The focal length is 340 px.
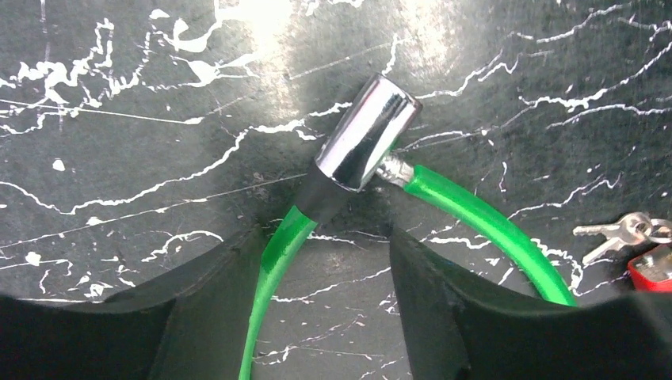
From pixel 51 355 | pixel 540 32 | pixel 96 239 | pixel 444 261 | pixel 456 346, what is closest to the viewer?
pixel 51 355

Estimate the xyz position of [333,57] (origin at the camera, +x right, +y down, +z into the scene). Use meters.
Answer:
(0.001, -0.052, 0.130)

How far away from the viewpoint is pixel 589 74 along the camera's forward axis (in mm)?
133

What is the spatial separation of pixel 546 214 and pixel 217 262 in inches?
5.50

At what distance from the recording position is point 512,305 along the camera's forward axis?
0.066 m

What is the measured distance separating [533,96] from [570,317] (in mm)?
120

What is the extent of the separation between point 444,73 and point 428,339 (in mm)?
97

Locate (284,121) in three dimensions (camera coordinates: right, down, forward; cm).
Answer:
(-1.8, -2.9, 13.7)

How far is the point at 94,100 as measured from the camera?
0.436 feet

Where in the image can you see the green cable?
(475, 218)

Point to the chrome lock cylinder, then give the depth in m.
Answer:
(367, 131), 0.117 m

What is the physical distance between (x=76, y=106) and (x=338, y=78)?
104mm

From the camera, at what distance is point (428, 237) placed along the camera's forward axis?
154 mm

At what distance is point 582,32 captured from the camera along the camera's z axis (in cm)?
12.8

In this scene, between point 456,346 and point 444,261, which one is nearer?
point 456,346

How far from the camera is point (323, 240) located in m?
0.153

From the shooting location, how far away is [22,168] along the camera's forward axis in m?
0.141

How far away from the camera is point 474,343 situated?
0.062 meters

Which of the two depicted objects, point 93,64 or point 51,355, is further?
point 93,64
